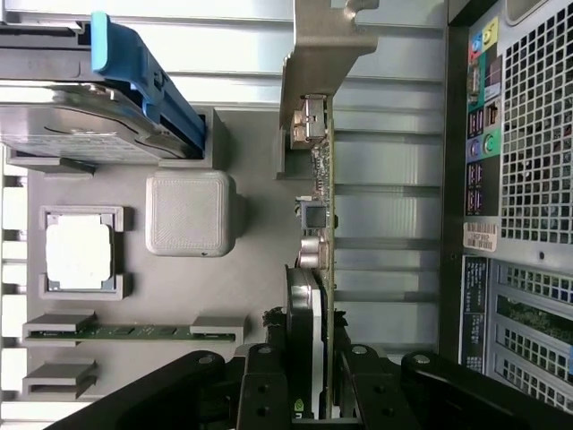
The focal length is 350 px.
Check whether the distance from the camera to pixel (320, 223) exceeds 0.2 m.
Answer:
No
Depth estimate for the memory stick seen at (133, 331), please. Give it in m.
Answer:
The depth is 0.239 m.
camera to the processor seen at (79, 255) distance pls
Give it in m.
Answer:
0.238 m from the camera.
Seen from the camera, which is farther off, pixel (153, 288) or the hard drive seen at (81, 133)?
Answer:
Pixel (153, 288) is more distant.
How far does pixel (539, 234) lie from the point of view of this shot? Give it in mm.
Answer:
Roughly 177 mm.
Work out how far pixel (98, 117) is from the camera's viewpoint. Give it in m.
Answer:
About 0.127 m.
